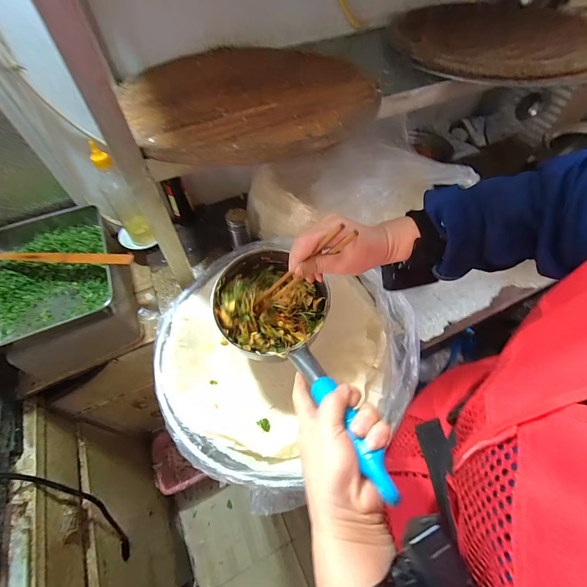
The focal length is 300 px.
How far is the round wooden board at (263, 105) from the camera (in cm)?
46.2
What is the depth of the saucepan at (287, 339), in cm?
36.1
